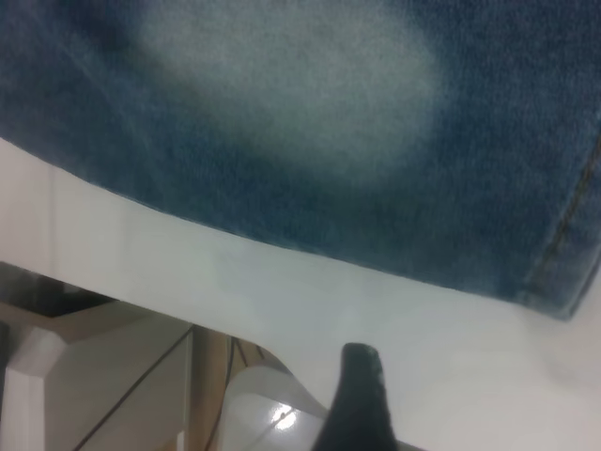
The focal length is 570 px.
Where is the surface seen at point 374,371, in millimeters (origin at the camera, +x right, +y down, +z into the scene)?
(15, 27, 109)

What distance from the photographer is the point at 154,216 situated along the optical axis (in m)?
0.38

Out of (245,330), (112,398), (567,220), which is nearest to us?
(567,220)

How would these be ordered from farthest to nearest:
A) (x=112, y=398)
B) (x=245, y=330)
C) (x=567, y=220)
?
(x=112, y=398) > (x=245, y=330) > (x=567, y=220)

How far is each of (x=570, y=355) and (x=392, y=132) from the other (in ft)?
0.44

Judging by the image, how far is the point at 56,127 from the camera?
405mm

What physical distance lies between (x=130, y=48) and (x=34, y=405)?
908 millimetres

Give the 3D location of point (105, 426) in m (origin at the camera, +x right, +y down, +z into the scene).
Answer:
(-0.399, 0.413, 1.214)

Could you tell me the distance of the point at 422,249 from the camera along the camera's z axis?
287 mm

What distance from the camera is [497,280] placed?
10.62 inches

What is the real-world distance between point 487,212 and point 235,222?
148 millimetres

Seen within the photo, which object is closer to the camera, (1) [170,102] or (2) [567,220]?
(2) [567,220]

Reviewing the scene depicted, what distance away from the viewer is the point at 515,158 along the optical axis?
0.857 feet

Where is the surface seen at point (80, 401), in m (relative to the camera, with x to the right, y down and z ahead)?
(-0.427, 0.340, 1.144)

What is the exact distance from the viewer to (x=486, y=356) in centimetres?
28.1

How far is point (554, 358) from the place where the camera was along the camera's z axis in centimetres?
26.5

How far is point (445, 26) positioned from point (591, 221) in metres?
0.11

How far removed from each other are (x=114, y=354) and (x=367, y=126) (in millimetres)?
1067

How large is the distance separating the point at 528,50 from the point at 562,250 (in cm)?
9.0

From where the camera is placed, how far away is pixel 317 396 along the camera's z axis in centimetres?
32.9

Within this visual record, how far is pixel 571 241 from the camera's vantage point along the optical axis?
0.828ft

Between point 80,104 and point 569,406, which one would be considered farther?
point 80,104

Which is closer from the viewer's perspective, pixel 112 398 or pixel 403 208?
pixel 403 208
